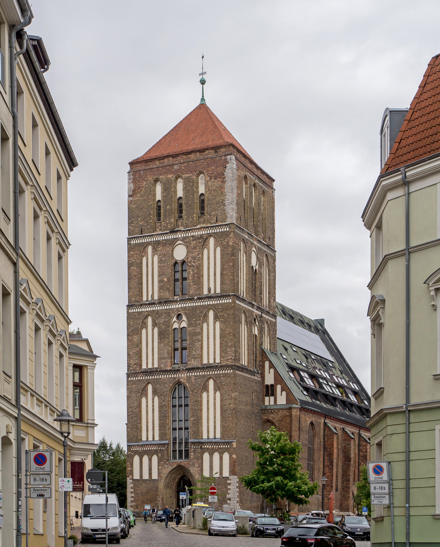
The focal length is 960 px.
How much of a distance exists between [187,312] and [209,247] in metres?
5.41

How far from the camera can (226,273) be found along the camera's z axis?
244ft

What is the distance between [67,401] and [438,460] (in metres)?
13.6

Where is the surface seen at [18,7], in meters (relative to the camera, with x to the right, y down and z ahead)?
(-4.38, -5.79, 20.92)

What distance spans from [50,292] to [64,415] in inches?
151

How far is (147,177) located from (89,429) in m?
39.5

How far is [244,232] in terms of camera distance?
7669 centimetres

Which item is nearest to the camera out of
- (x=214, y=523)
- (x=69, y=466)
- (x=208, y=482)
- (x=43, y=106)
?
(x=43, y=106)

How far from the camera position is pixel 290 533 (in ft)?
94.1

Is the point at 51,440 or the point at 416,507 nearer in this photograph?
the point at 416,507

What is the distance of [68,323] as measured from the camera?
106 ft

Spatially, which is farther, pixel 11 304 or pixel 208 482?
pixel 208 482

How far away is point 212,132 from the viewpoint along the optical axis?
260ft

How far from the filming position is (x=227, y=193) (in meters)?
75.6

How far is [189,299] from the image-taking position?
2970 inches

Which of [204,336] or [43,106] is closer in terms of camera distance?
[43,106]

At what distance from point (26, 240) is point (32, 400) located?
4.09m

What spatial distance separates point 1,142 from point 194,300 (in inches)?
2157

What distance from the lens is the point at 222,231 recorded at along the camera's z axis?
75312 millimetres

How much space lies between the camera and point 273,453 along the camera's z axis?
62.9m

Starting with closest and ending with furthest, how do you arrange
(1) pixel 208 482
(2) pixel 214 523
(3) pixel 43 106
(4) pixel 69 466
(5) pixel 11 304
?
(5) pixel 11 304, (3) pixel 43 106, (4) pixel 69 466, (2) pixel 214 523, (1) pixel 208 482

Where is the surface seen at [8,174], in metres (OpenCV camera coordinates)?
(-4.57, -2.14, 20.78)

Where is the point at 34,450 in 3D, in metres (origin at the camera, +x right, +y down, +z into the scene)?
(-4.31, 4.09, 22.27)
